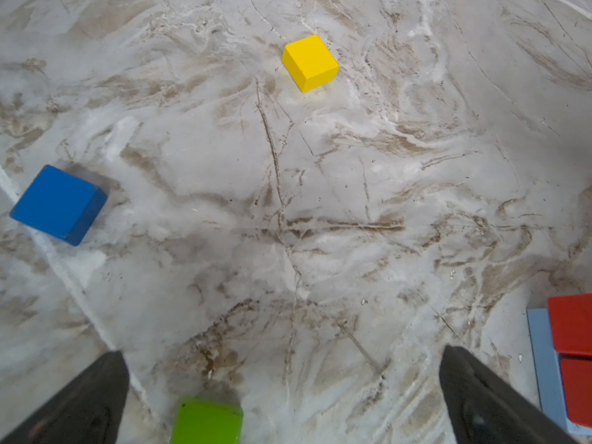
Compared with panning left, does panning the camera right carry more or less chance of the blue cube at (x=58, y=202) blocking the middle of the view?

less

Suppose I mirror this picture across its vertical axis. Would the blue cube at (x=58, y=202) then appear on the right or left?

right

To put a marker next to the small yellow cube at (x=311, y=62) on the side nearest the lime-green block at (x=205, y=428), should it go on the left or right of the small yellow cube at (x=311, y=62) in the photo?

left

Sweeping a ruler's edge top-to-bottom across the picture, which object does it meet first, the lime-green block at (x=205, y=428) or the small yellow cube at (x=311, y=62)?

the small yellow cube

